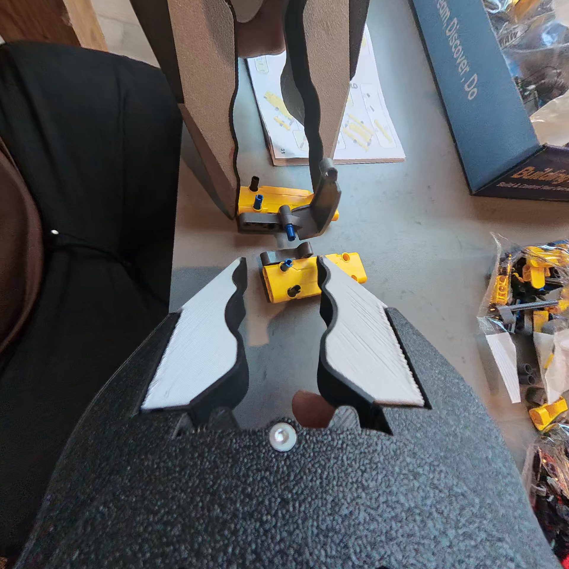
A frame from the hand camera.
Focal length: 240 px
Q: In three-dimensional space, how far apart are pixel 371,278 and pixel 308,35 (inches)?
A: roughly 5.5 in
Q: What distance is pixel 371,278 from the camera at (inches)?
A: roughly 7.0 in
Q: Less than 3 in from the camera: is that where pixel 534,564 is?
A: yes
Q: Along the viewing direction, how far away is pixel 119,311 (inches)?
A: roughly 9.1 in
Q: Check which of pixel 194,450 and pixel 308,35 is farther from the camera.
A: pixel 308,35
